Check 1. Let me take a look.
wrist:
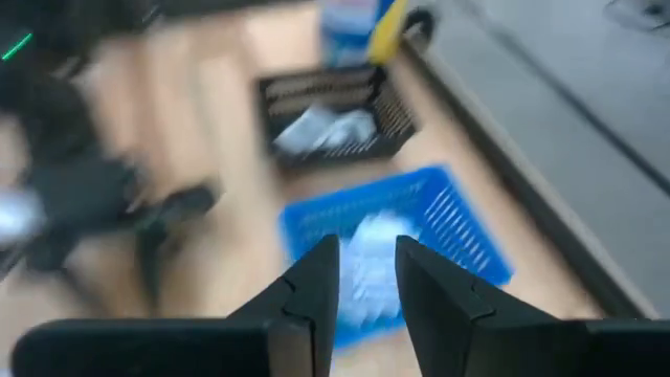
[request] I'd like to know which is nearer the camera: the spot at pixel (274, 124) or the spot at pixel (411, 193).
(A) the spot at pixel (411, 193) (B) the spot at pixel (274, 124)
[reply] A
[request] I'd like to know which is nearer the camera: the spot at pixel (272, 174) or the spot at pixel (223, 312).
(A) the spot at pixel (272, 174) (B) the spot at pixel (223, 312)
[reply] B
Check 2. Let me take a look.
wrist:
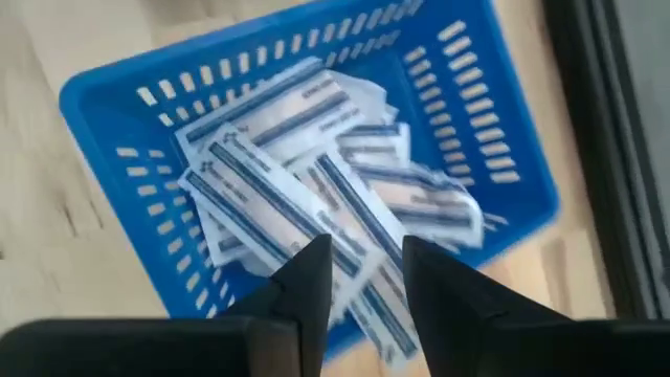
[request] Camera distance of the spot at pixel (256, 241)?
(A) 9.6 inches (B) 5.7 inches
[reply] B
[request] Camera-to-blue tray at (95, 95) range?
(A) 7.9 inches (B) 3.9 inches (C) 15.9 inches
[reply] B
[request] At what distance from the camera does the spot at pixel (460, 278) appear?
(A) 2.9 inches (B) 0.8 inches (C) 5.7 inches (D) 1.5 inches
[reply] A
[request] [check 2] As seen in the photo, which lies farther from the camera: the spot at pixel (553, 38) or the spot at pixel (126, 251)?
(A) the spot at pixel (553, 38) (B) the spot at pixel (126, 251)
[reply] A
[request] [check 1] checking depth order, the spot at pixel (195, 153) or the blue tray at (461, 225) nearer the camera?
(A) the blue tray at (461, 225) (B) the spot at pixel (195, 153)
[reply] A
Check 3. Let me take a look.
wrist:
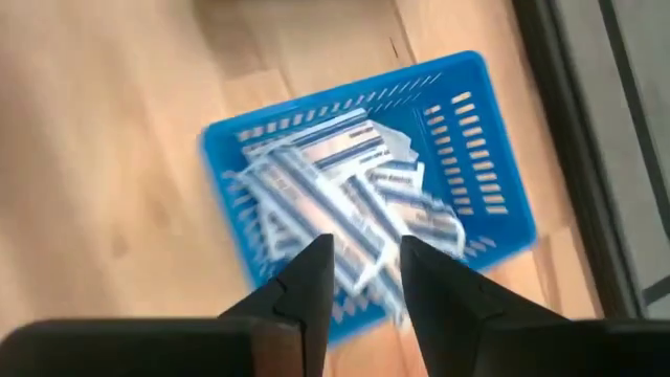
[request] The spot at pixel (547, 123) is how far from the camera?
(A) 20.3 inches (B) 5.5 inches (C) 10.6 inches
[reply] C
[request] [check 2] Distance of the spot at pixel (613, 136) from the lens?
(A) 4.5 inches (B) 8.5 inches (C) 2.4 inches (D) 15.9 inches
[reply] B
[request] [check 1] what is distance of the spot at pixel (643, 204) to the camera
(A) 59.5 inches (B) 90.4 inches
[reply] A
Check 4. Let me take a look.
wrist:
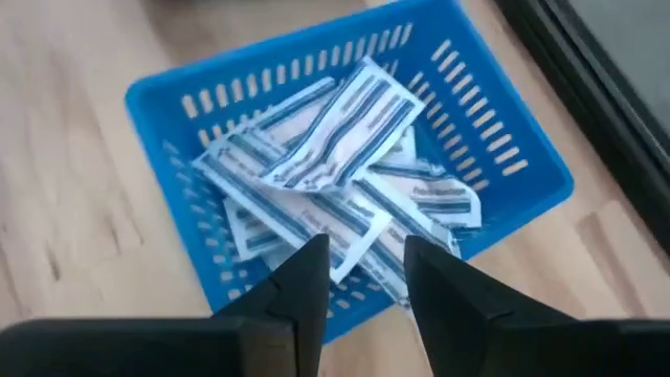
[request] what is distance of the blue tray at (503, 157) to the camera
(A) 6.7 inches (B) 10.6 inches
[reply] A
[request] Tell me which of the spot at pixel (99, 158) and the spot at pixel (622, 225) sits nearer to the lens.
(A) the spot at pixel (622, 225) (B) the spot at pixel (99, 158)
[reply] B
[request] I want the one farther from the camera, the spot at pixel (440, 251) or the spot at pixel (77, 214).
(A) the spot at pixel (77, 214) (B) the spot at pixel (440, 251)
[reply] A
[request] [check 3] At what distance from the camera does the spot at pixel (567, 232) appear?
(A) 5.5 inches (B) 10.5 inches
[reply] B
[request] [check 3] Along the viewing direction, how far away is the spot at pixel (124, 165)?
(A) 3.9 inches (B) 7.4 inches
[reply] B
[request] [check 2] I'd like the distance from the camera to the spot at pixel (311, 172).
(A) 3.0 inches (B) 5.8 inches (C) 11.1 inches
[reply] B
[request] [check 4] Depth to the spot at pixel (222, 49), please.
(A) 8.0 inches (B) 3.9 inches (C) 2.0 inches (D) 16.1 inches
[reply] A
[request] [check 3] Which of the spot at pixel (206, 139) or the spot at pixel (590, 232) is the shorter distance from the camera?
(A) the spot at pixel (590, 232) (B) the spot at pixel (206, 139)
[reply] B
